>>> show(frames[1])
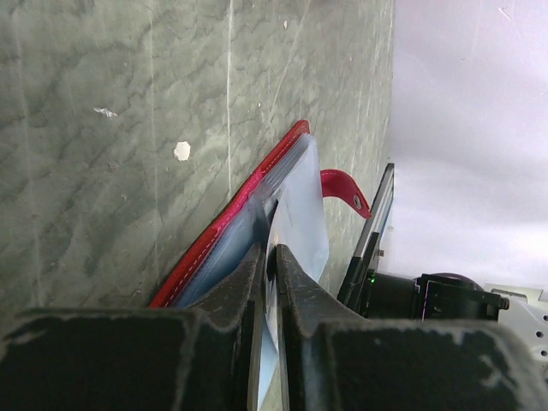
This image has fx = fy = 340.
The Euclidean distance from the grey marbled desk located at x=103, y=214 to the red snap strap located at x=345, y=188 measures 15.8cm.
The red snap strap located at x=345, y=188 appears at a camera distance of 21.5cm.
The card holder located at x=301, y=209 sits 18.8cm from the camera.
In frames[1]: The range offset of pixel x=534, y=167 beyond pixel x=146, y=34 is 44.1cm.
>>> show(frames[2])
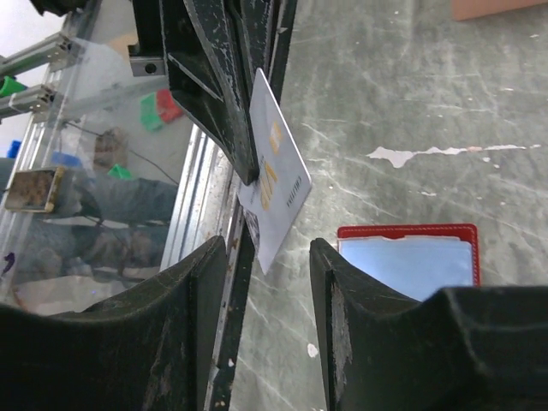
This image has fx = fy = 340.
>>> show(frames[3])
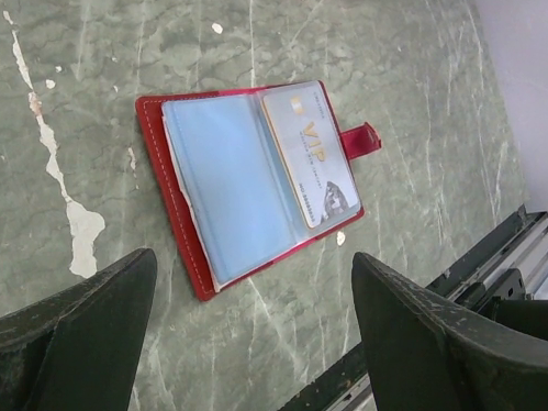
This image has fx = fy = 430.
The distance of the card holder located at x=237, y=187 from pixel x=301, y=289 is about 8.0cm.
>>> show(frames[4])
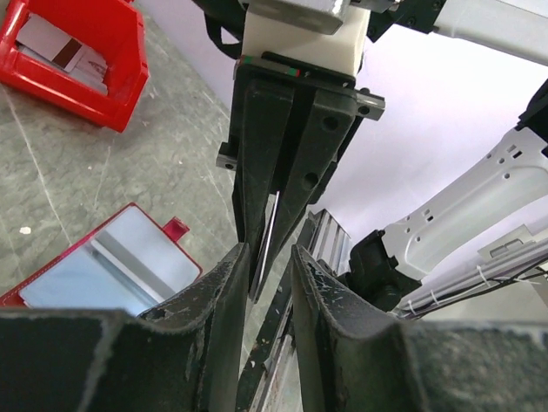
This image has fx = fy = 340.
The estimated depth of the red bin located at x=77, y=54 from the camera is 40.3cm.
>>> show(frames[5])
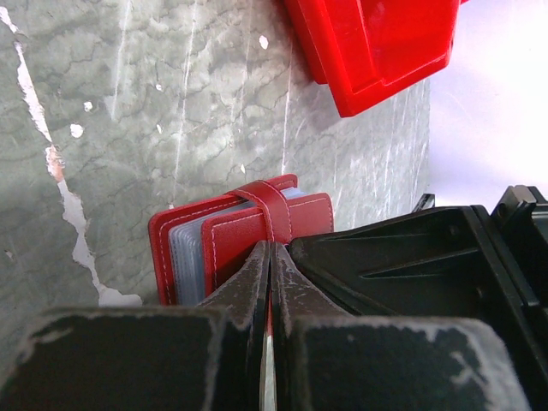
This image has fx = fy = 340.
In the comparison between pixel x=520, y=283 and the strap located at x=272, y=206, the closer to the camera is pixel x=520, y=283.
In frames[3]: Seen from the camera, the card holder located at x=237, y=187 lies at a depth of 23.4cm.
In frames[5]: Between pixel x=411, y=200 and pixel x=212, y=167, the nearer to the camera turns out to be pixel x=212, y=167.
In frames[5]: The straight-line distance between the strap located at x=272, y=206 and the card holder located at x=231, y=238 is 2.9cm.
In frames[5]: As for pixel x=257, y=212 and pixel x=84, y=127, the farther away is pixel x=257, y=212.
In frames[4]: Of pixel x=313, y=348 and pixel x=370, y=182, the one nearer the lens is pixel x=313, y=348.
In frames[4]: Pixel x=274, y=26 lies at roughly 15.4cm from the camera.
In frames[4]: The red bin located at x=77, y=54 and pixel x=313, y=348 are 46.3cm apart.
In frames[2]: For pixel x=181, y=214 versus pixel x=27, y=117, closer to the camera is pixel x=181, y=214.
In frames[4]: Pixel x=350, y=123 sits 16.4cm from the camera.
